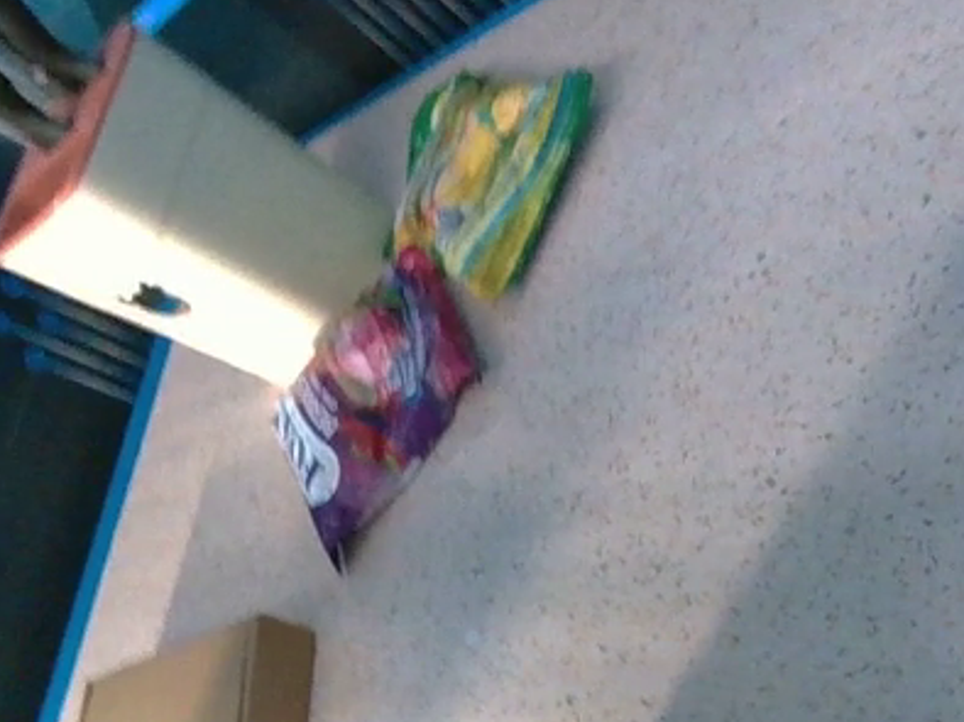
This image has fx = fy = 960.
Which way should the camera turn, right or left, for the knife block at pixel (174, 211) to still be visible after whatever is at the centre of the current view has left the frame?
left
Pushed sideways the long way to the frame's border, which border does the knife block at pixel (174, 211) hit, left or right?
right
